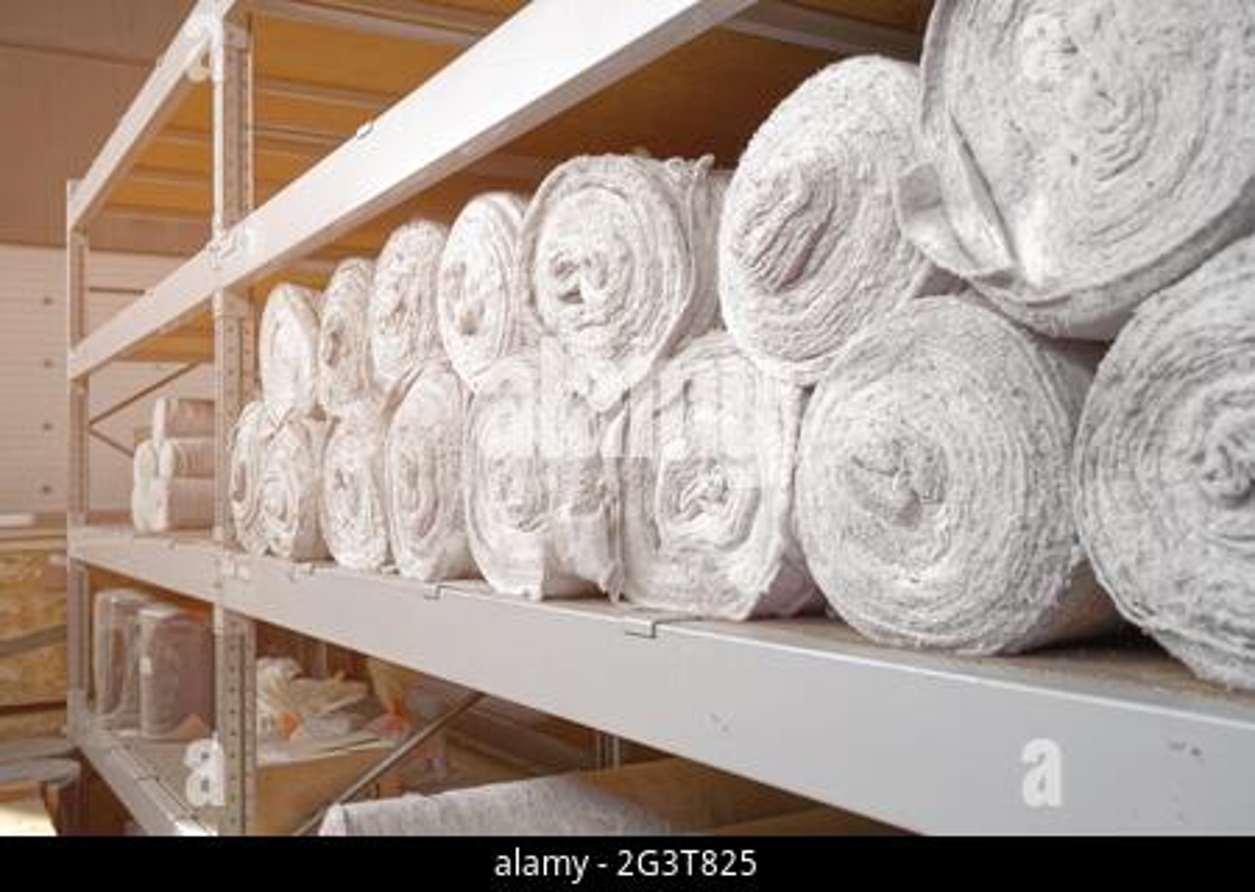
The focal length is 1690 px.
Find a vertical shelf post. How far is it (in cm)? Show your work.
Position in the image: (227, 408)
Edge pixels: (232, 12), (238, 832)
Apparent size = sqrt((238 - 232)**2 + (832 - 12)**2) = 820 px
Physical size ~ 182.4 cm
Depth = focal length * physical size / apparent size = 1690 * 182.4 / 820 = 375.9 cm
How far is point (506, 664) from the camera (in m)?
2.720
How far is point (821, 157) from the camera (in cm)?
234.7
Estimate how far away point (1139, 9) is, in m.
2.068
